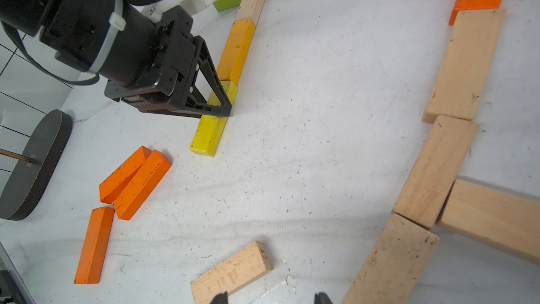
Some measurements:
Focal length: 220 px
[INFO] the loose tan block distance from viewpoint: 188 mm
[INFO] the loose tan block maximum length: 77 mm
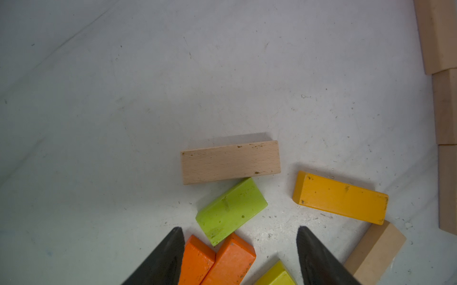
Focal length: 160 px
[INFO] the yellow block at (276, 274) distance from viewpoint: 150 mm
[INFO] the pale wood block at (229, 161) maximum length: 88 mm
